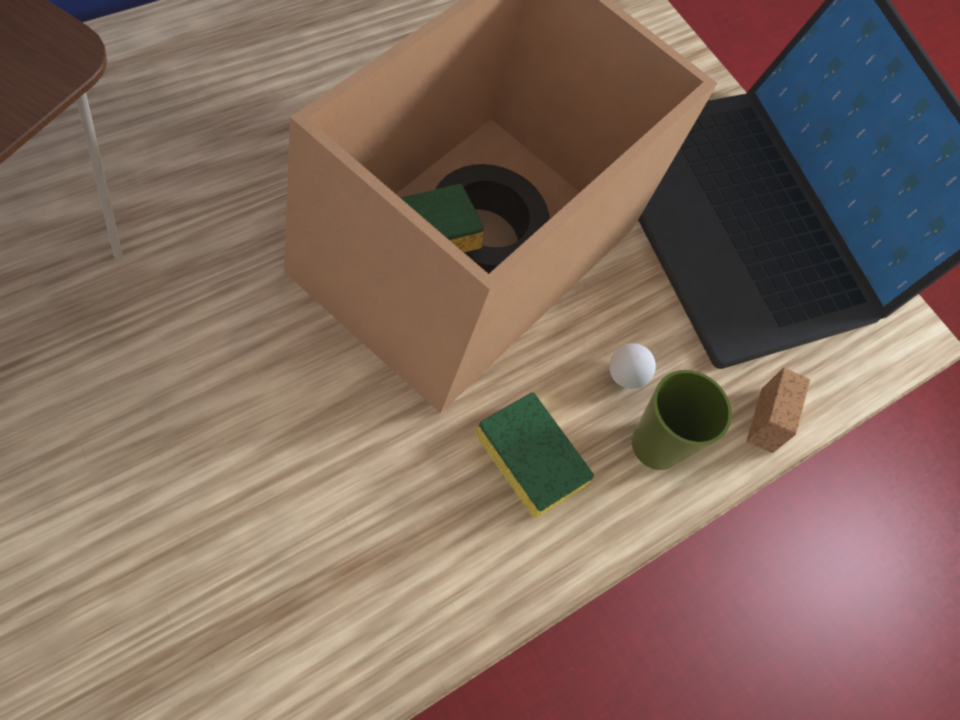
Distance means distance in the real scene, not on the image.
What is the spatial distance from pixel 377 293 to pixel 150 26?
1.429 ft

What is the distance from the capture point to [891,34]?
3.191 ft

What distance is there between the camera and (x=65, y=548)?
78.2 centimetres

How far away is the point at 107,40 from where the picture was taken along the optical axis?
101.1 centimetres

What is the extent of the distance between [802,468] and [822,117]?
0.79m

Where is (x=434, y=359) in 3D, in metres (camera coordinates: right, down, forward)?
(-0.038, 0.000, 0.835)

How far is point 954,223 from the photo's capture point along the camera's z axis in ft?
3.10

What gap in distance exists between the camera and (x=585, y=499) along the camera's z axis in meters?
0.89

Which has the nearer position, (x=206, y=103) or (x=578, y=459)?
(x=578, y=459)

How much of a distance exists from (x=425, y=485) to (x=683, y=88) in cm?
40.8

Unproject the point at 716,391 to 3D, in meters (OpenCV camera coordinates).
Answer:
(0.205, 0.027, 0.865)

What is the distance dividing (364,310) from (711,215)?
0.40 m

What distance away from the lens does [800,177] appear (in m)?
1.09

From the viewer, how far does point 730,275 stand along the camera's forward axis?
1.02 meters

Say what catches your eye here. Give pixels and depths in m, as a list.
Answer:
- sponge (533, 454): 0.868 m
- laptop (814, 190): 1.078 m

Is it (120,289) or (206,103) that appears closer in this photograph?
(120,289)

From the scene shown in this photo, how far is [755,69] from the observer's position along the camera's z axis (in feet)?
6.87
